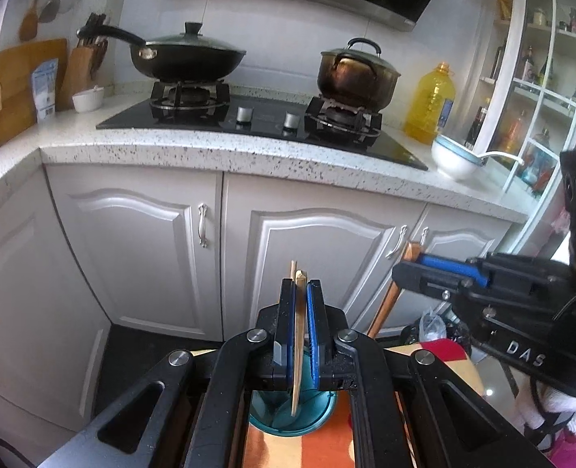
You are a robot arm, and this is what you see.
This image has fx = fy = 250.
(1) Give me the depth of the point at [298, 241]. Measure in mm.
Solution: Maybe 538 millimetres.
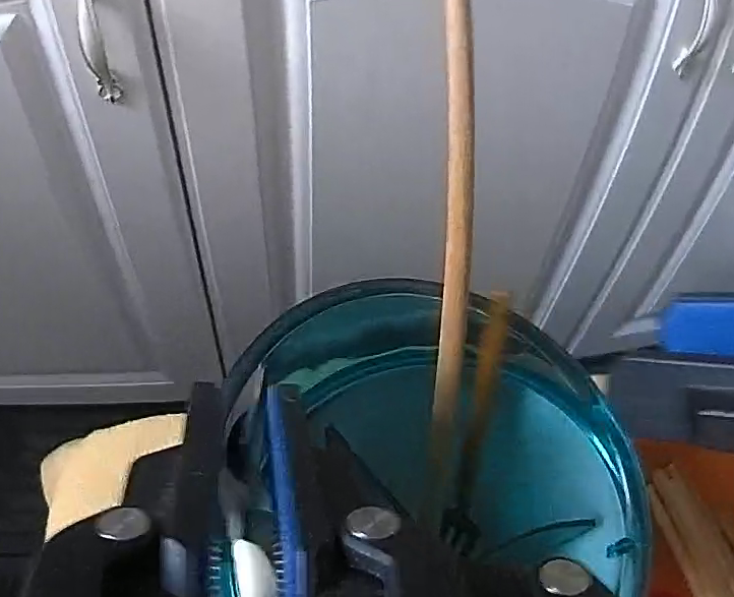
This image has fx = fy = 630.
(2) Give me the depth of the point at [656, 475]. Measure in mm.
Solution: Maybe 282 millimetres.
